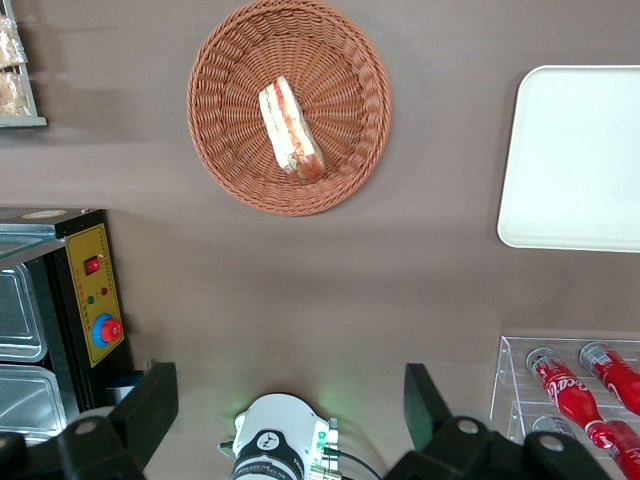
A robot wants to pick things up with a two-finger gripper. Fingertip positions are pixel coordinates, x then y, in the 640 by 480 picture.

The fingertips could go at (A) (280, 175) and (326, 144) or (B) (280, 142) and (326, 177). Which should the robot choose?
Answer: A

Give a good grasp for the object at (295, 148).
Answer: [[263, 149], [312, 116]]

